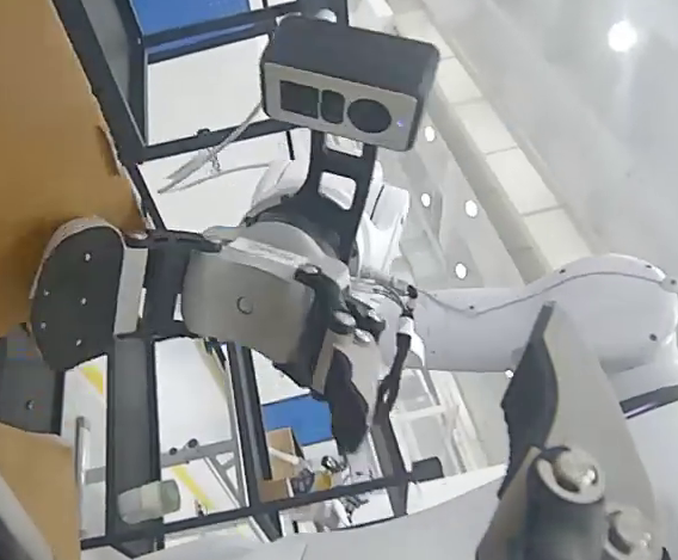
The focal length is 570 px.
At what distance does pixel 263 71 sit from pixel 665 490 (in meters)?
0.38

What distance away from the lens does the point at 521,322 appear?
1.802 ft

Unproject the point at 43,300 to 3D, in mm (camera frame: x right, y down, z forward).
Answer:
(-104, 7, 190)

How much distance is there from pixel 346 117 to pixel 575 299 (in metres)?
0.36

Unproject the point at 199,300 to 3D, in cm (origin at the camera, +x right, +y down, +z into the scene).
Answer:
(-6.0, 0.9, 24.3)

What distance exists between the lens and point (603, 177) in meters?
5.66

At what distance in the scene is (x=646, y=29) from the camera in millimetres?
5049

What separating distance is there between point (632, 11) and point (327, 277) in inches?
233.26

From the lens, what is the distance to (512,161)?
19.793ft

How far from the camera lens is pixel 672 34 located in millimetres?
4892

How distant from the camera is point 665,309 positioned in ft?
1.69

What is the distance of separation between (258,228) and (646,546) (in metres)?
0.22

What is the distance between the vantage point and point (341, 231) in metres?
0.30

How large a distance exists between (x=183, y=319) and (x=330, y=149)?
0.11 meters

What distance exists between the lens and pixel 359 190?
0.972 ft

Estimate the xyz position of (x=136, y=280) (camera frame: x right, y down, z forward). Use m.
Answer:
(-0.082, 0.000, 0.223)

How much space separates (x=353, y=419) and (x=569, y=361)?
8.8 cm

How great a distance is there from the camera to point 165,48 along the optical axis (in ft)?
3.58
